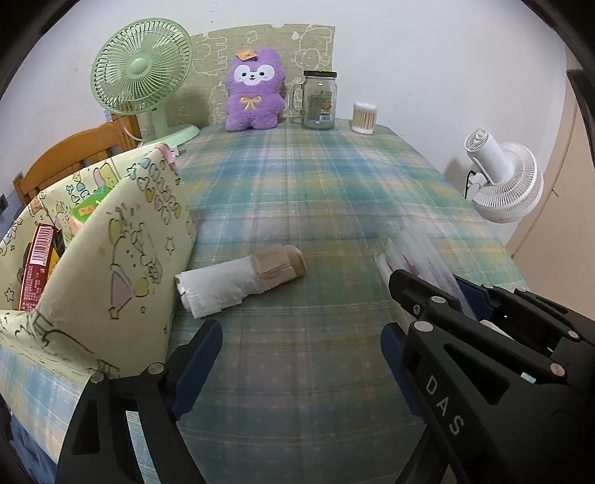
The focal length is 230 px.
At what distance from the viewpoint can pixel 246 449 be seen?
90 mm

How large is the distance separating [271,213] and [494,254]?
0.260 meters

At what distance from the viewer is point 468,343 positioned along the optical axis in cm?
6.1

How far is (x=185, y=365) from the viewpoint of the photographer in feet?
0.232

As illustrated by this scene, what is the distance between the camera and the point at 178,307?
0.149 meters

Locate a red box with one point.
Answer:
[37,272]

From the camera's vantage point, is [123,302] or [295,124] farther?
[295,124]

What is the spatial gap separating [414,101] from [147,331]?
29.15 inches

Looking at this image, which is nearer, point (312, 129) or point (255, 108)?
point (255, 108)

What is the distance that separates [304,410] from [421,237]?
0.413 ft

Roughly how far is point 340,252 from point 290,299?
0.206 feet

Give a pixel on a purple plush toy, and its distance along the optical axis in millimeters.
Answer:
(254, 97), 394 millimeters

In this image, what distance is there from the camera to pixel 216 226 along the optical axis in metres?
0.213

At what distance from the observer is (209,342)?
0.092 metres

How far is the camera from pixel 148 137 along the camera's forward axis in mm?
410

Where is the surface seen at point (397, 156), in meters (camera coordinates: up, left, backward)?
(0.190, -0.179, -0.362)

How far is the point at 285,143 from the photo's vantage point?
0.378 meters

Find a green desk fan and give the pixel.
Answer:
[143, 71]

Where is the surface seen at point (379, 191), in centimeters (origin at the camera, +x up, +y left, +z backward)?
(8.6, -9.9, -26.5)

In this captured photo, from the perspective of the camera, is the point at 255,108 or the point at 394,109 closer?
the point at 255,108
